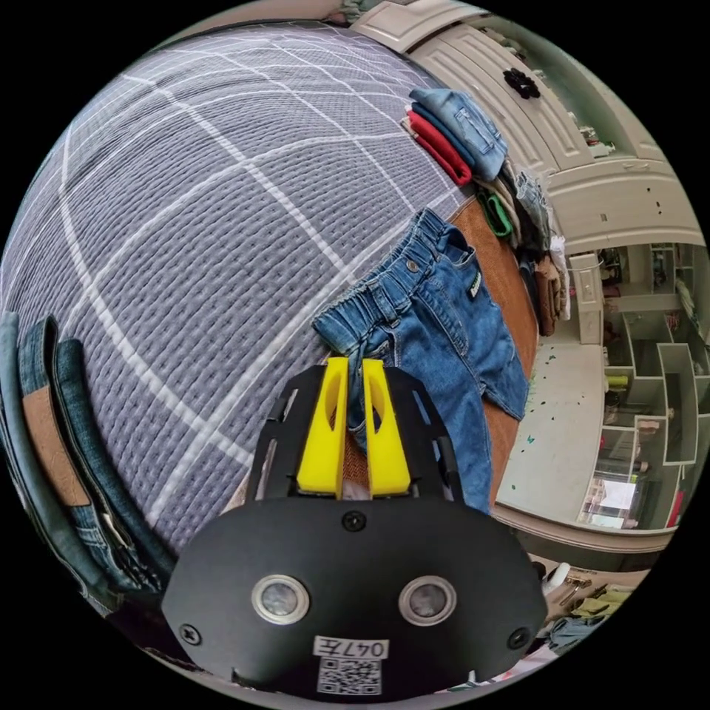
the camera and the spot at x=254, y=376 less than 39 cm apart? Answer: yes
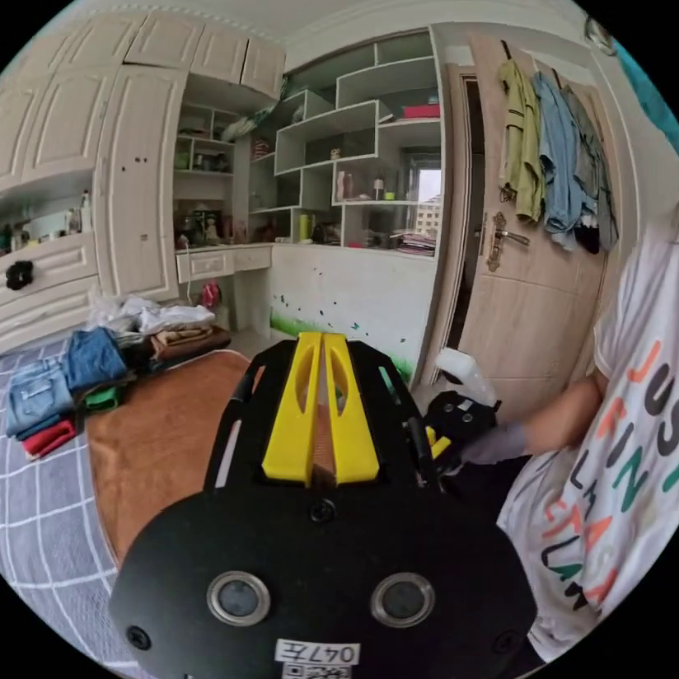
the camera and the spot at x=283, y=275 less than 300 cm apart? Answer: yes
